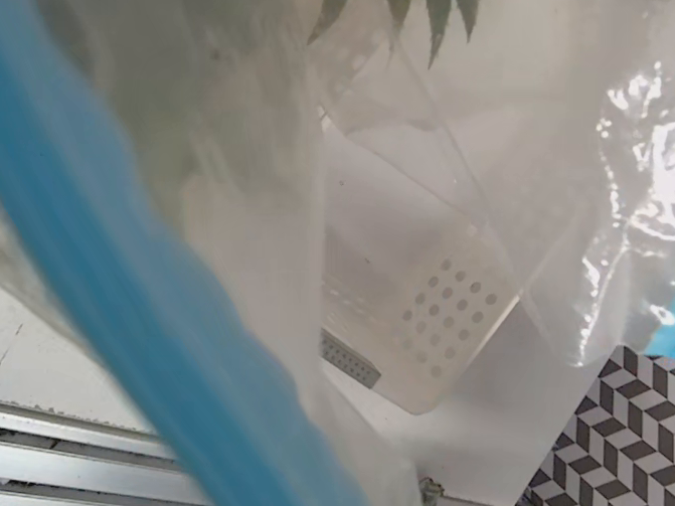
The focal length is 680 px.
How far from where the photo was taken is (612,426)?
802 millimetres

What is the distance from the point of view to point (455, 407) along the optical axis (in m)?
0.65

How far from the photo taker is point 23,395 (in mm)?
390

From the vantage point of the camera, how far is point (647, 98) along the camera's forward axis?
155 millimetres

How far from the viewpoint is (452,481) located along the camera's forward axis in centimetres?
71.1

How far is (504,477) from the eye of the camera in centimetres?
77.0
